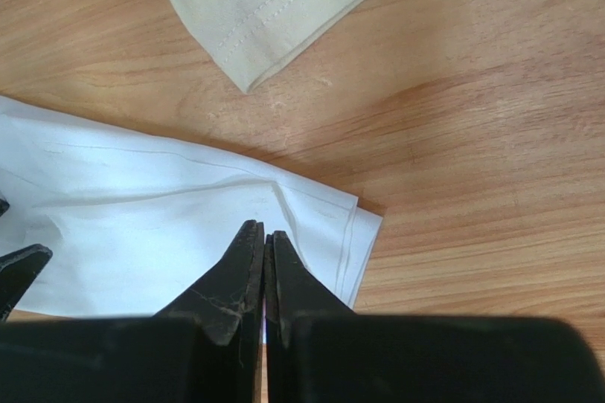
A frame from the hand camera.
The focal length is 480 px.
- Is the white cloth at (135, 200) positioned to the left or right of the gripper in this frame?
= left
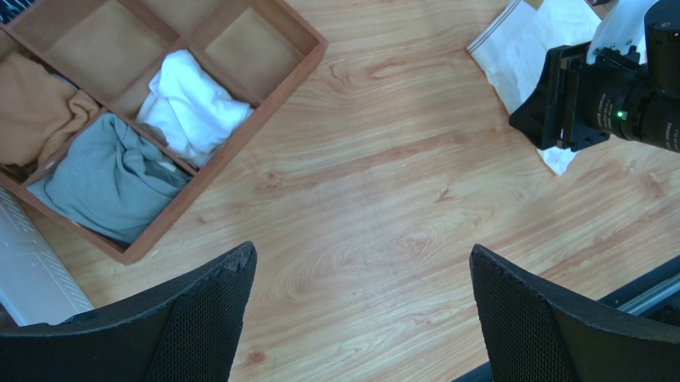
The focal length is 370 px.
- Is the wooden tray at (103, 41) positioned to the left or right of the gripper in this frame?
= left
